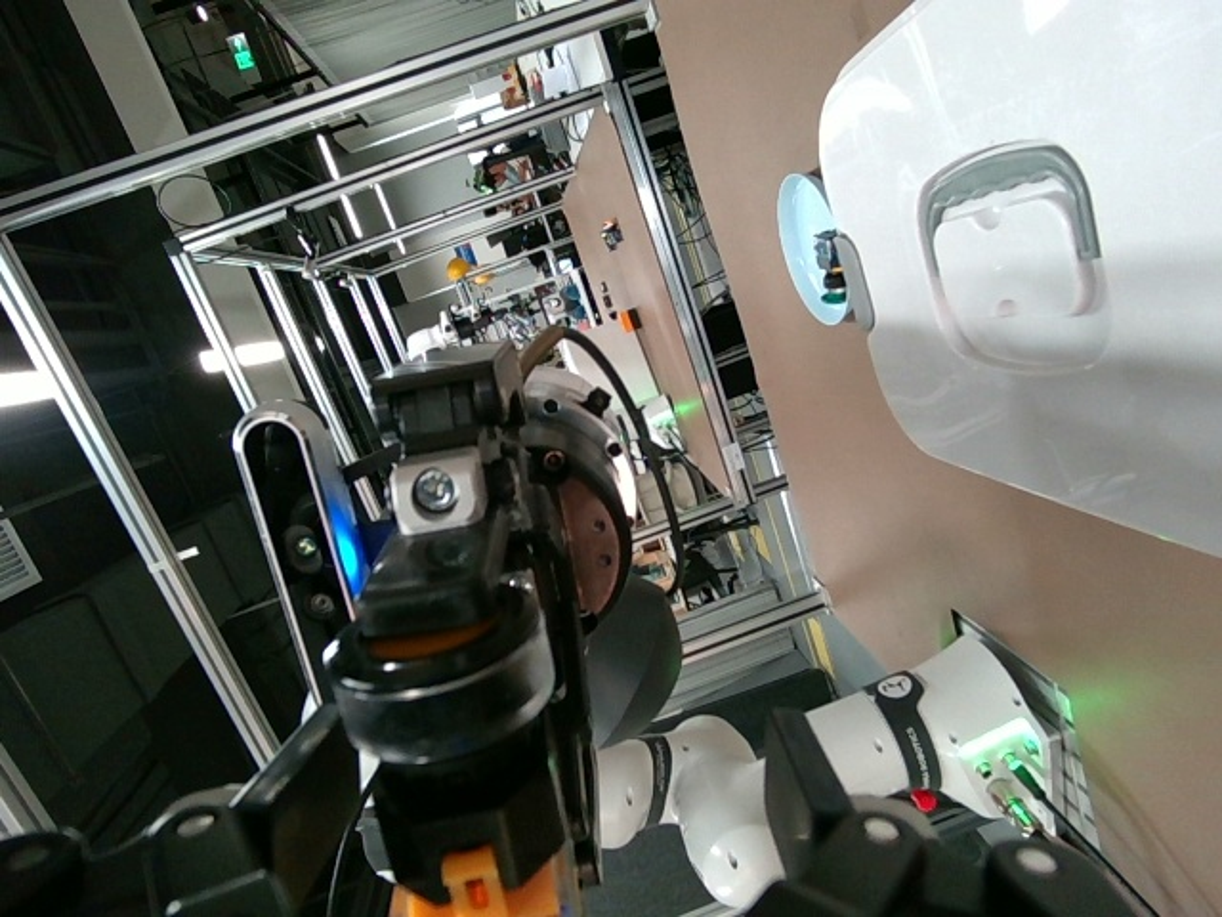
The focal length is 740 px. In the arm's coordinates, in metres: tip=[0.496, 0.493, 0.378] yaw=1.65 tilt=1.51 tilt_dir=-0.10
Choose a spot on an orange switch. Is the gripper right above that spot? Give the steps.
Orange switch: at (476, 887)
Spot straight below the gripper: (567, 730)
Error right in the picture ~ 0.015 m (as if seen from straight overhead; perspective puts the point's pixel left of the landing spot)
Error up in the picture ~ 0.025 m (as if seen from straight overhead; perspective puts the point's pixel below the landing spot)
Picture right, in the arm's axes = (cos(yaw), sin(yaw)) = (cos(1.65), sin(1.65)) = (-0.079, 0.997)
Picture up, in the arm's axes = (-sin(yaw), cos(yaw)) = (-0.997, -0.079)
Move = error right * picture right + error up * picture up = 0.015 * (-0.079, 0.997) + 0.025 * (-0.997, -0.079) = (-0.026, 0.013) m
Goal = tip + move = (0.496, 0.493) + (-0.026, 0.013) = (0.470, 0.506) m
Length of the move = sqrt((-0.026)**2 + 0.013**2) = 0.029 m
Lined up (within 0.02 m)? 0.029 >= 0.02, so no
